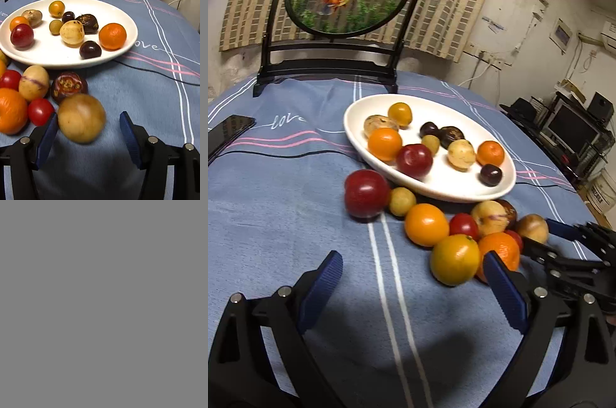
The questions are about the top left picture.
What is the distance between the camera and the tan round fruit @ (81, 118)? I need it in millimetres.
It's 102 millimetres away.
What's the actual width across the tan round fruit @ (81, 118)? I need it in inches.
Maybe 1.6 inches.
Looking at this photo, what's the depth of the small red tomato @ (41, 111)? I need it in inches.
Roughly 4.4 inches.
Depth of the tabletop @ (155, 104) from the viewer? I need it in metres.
Its depth is about 0.152 metres.
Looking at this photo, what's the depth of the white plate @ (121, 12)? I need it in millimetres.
It's roughly 253 millimetres from the lens.
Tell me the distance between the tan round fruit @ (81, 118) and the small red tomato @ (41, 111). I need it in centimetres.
Straight line: 3.9 centimetres.
